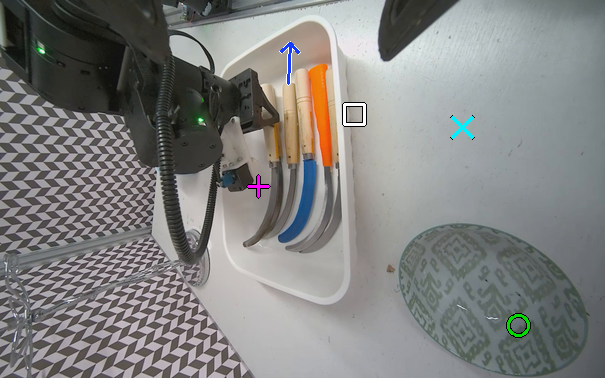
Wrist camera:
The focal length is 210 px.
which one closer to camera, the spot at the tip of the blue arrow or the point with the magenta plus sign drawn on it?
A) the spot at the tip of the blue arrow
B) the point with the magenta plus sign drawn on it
A) the spot at the tip of the blue arrow
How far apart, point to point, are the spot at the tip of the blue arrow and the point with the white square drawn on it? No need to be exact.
5 in.
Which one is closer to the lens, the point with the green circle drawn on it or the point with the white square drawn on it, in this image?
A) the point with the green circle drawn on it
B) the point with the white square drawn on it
A) the point with the green circle drawn on it
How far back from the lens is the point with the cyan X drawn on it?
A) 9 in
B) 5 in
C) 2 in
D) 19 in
A) 9 in
